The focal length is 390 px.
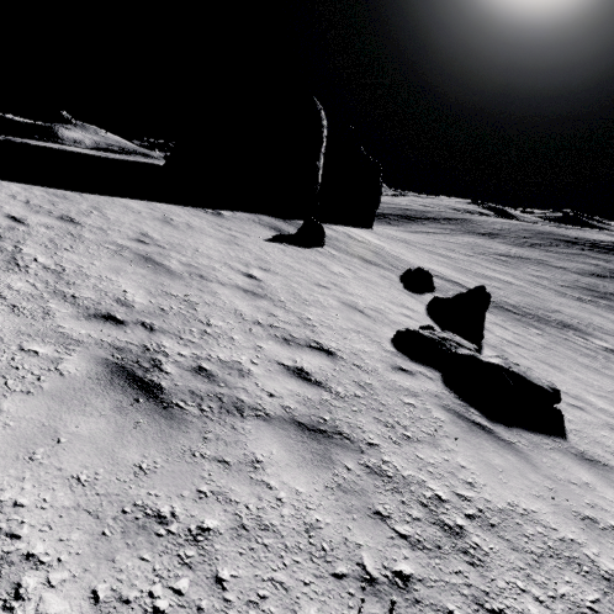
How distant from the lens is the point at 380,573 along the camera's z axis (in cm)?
248

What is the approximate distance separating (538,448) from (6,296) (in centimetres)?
670

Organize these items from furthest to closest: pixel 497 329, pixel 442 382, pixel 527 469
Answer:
1. pixel 497 329
2. pixel 442 382
3. pixel 527 469

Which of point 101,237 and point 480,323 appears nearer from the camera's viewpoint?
point 101,237

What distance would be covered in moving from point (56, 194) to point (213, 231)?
3.91 metres

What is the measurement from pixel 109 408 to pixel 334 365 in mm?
3034

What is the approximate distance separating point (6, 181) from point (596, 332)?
2369 cm

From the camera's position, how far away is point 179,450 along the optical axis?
2975mm

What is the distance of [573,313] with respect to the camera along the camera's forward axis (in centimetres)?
2224

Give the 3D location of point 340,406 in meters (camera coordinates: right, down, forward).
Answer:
(0.39, 1.14, 4.43)

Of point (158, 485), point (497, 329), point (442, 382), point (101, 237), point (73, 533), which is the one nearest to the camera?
point (73, 533)

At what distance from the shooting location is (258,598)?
6.86 feet

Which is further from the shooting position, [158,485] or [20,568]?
[158,485]

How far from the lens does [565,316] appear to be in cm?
2099

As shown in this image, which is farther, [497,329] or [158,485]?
[497,329]

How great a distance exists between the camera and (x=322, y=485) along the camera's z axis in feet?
10.2

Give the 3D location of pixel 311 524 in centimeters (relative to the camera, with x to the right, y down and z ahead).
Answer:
(3, 153, 269)

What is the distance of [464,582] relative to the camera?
2617 mm

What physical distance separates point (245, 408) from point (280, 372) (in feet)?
3.31

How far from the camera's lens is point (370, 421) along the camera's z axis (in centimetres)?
433

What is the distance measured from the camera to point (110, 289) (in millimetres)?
5509

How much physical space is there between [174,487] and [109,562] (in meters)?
0.63

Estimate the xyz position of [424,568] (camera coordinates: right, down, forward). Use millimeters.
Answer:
(817, 1825, 2624)
